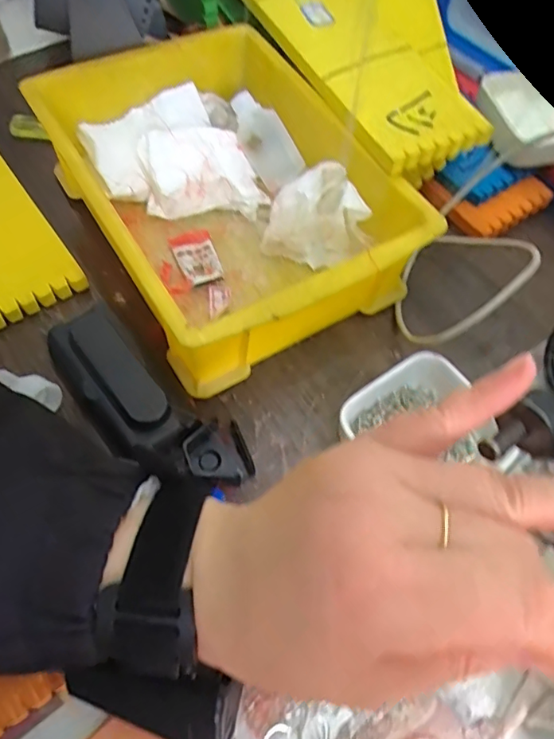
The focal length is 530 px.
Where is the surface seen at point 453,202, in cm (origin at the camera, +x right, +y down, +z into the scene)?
(13.0, -12.3, 39.3)

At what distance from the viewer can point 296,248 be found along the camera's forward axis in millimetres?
391

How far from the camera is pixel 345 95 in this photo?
36.1 centimetres

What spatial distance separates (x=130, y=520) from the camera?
0.20 meters

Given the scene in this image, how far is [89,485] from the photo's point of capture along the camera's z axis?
20.9 centimetres

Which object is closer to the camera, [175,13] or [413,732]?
[413,732]

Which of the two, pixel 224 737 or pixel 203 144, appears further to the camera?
pixel 203 144

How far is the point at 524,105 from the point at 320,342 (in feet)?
0.89

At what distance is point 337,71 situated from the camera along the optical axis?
1.239ft

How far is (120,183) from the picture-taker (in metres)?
0.38

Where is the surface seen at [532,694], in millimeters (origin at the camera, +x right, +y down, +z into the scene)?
(115, 146, 239)

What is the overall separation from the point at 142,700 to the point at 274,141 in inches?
14.31

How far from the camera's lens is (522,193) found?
16.79 inches

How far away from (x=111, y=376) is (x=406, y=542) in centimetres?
20.9

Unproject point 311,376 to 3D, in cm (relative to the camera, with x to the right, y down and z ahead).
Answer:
(2.3, 0.4, 34.8)

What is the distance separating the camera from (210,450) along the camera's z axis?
0.32m

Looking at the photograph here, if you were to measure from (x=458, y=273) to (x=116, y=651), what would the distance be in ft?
1.06

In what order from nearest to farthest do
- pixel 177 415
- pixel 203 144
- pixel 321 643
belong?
1. pixel 321 643
2. pixel 177 415
3. pixel 203 144

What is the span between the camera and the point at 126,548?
0.20 meters

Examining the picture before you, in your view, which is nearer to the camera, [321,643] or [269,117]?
[321,643]

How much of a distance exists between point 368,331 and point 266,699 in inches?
8.94

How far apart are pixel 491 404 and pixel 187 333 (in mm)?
152

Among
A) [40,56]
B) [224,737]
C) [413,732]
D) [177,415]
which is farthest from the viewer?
[40,56]
